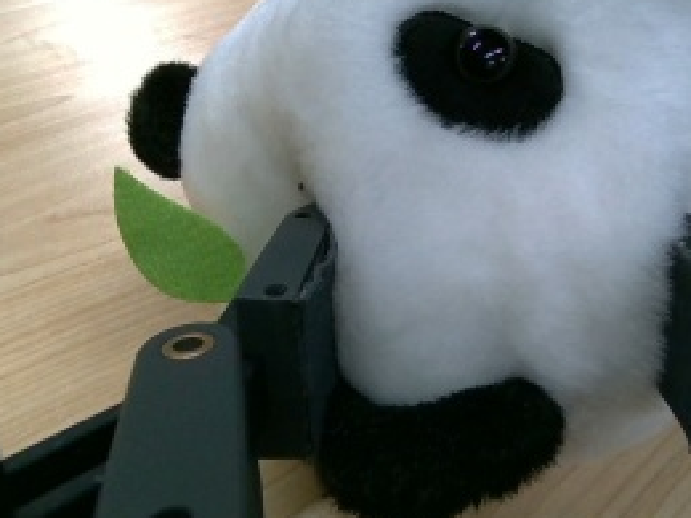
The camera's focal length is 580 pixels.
- At what distance from the camera does the soft black-and-white panda toy @ x=490, y=184 appear (centimeters)? Leave out the unit.
= 9.3
- At what distance from the camera does the point at x=179, y=251 appear (centimeters)? Leave out the unit.
= 13.0
- At what distance from the camera does the point at x=527, y=203 appear (centimeters)? Leave out the unit.
= 9.2
